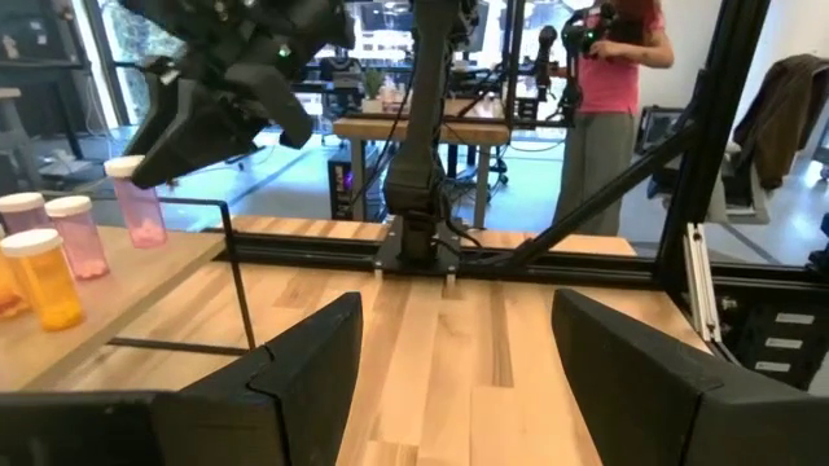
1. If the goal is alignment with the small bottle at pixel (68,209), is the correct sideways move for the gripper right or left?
left
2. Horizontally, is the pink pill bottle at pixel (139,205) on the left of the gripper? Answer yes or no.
yes
